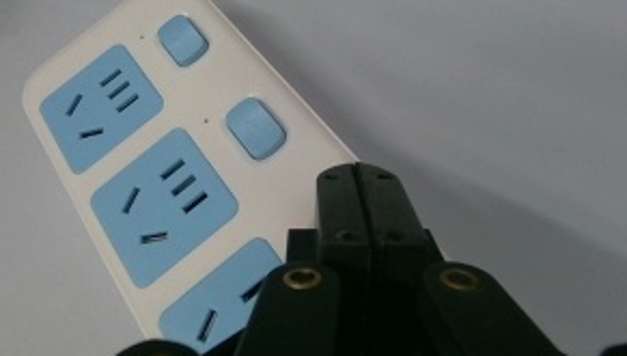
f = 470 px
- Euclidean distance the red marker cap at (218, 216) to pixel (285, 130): Can't see any red marker cap.
- farther from camera (pixel (604, 39) vs pixel (229, 180)): Pixel (604, 39).
- pixel (110, 20)/pixel (223, 197) farther from lens: Pixel (110, 20).
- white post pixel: Can't see any white post.
- strip position in the image: (175, 156)
